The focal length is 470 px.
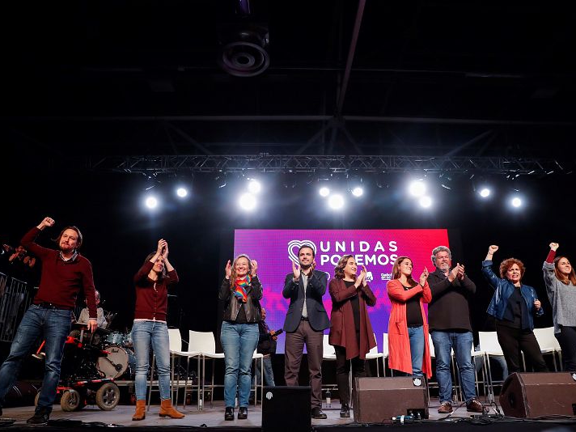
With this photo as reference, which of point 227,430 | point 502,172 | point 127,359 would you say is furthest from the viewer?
point 502,172

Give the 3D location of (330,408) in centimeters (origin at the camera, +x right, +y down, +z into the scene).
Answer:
(50, 227, 557)

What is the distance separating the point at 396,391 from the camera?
360cm

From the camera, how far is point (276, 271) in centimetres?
872

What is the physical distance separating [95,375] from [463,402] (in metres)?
4.28

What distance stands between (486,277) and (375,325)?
12.2ft

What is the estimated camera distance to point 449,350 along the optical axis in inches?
175

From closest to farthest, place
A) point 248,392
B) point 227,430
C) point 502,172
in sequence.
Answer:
point 227,430 → point 248,392 → point 502,172

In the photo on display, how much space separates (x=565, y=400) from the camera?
3517 millimetres

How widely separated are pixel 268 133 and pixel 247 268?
5102mm

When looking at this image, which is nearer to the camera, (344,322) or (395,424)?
(395,424)

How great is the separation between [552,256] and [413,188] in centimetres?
397

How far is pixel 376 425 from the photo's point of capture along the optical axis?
3.37 meters

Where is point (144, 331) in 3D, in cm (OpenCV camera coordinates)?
(-127, 102, 416)

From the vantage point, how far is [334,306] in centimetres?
461

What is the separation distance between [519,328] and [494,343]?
8.85 ft

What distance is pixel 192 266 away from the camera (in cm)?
930

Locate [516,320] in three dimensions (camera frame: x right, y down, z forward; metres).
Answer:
(2.15, 0.98, 4.48)

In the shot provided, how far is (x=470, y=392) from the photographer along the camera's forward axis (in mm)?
4311

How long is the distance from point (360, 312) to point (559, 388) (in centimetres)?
168

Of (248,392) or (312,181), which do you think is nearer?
(248,392)

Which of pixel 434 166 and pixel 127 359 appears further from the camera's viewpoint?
pixel 434 166

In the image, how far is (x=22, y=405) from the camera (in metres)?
6.16
